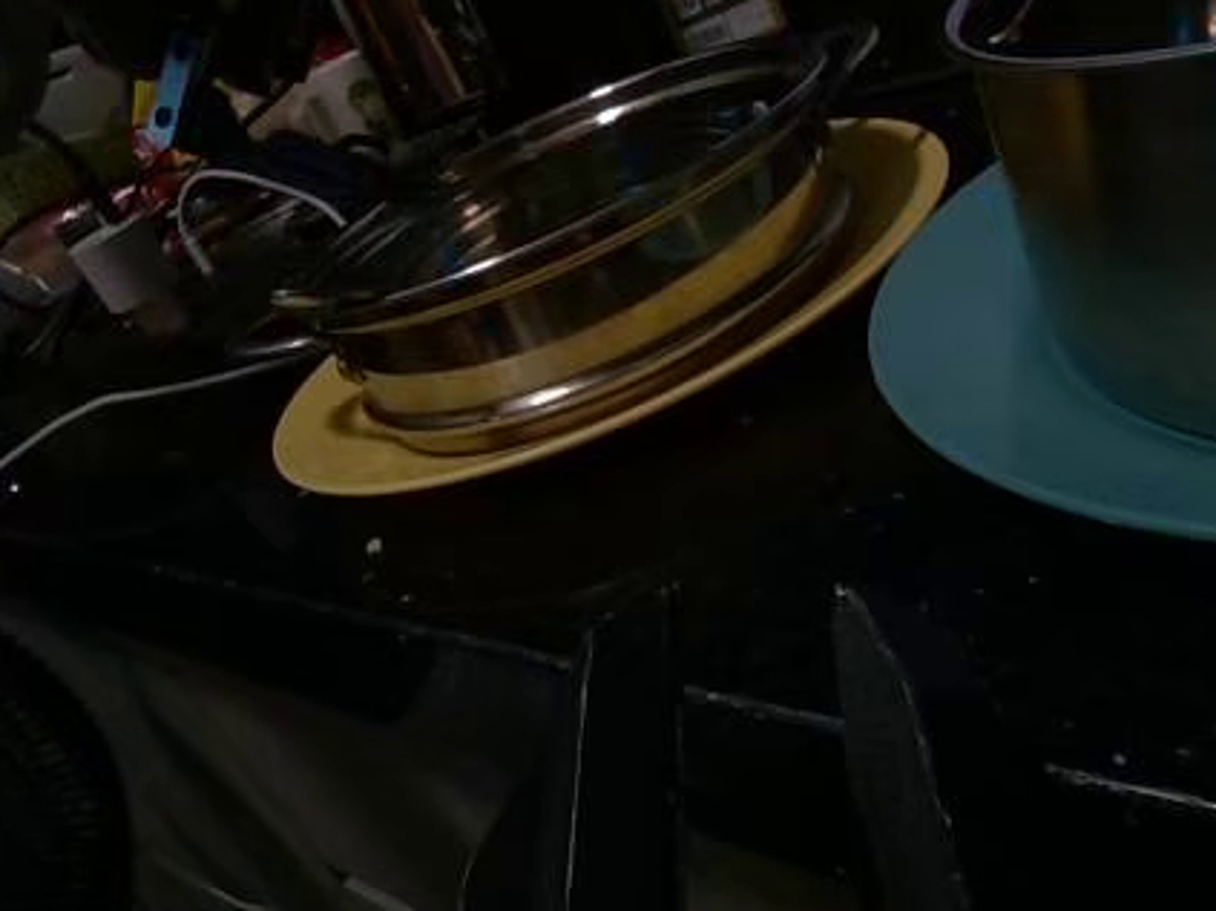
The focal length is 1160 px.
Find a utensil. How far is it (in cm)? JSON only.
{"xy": [625, 228], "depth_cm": 26.8}
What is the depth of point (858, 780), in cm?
8.6
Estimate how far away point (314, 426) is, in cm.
34.9
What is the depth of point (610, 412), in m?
0.28
